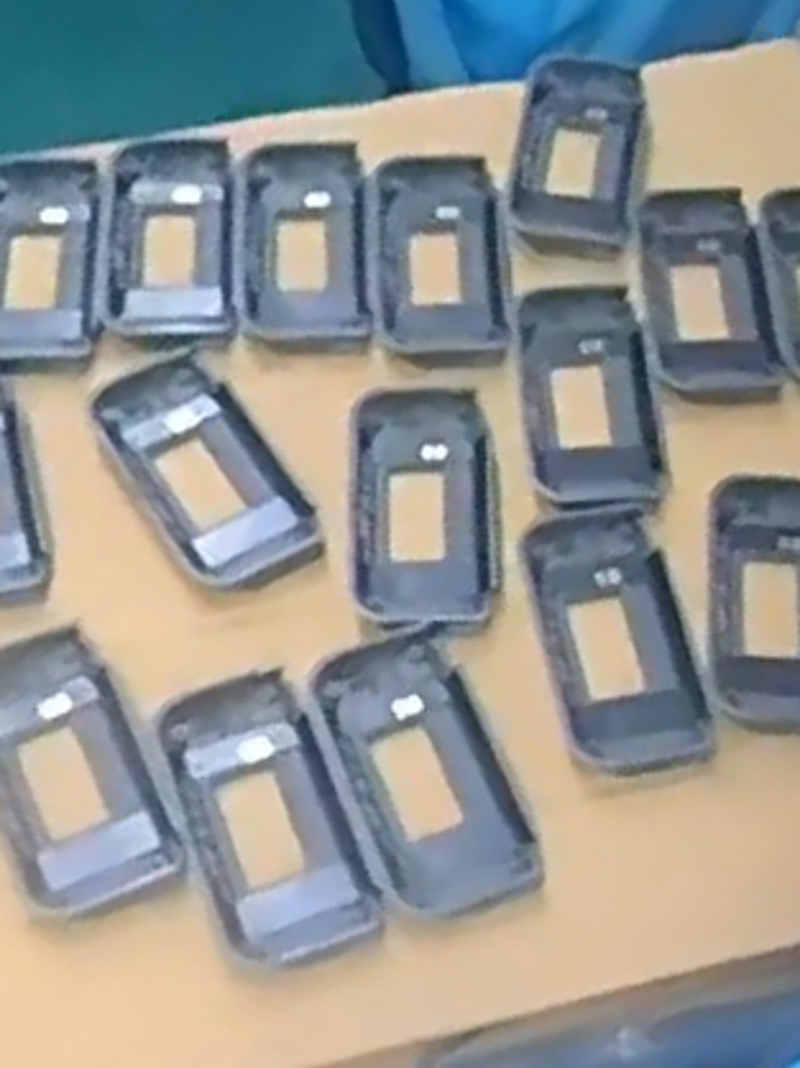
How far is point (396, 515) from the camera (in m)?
0.454
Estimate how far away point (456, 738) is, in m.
0.414
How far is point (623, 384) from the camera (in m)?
0.477
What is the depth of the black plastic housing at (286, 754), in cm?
40.9
